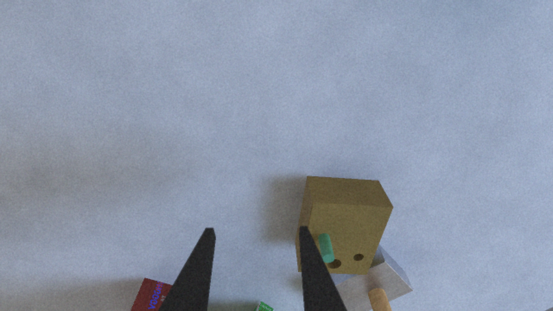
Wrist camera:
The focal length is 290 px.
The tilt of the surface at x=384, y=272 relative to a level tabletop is 0°.
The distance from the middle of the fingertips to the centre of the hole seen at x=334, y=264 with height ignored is 3.4 inches.
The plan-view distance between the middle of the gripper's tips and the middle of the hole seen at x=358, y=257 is 3.7 inches.
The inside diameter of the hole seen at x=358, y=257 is 0.3 inches.
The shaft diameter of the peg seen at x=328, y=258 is 0.3 inches.
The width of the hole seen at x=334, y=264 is 0.4 inches.
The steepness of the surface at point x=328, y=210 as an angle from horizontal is 0°.
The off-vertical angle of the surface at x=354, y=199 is 0°.
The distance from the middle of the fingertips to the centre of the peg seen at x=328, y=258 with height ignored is 2.4 inches.
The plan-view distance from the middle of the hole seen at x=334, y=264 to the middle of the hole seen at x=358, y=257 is 0.7 inches.
